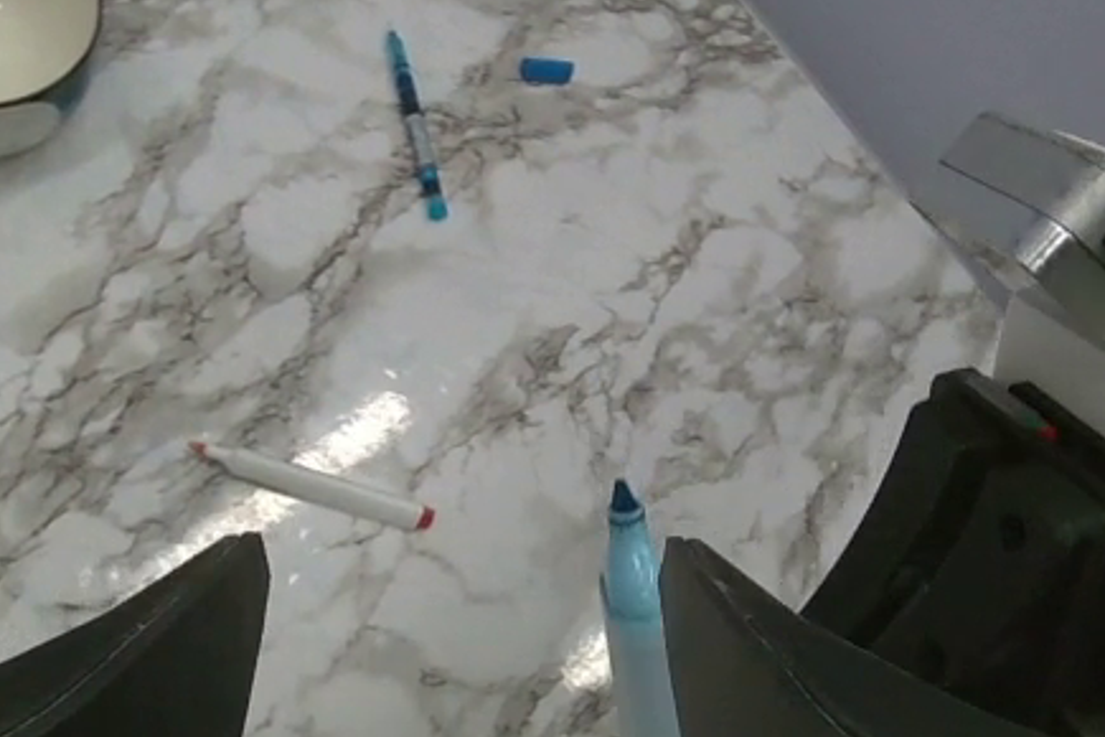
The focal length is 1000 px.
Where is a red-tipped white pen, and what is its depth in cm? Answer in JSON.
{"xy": [285, 479], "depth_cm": 43.6}
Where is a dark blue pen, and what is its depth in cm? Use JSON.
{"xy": [410, 105], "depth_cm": 53.7}
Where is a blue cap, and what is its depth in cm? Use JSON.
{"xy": [544, 72], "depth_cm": 58.4}
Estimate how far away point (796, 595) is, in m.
0.53
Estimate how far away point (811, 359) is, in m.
0.60
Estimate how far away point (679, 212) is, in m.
0.60
